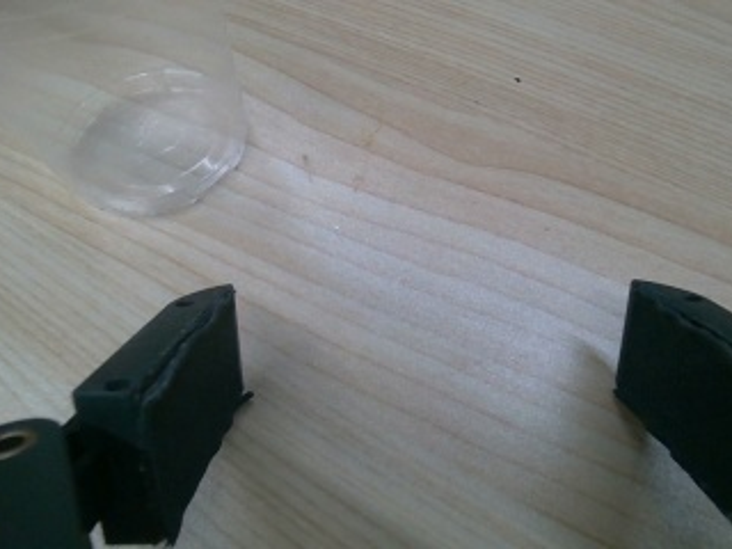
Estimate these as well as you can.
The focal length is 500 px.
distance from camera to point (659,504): 9.2 cm.
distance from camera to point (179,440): 6.7 cm.
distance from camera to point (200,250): 12.3 cm.
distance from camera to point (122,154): 13.7 cm.
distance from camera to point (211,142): 13.7 cm.
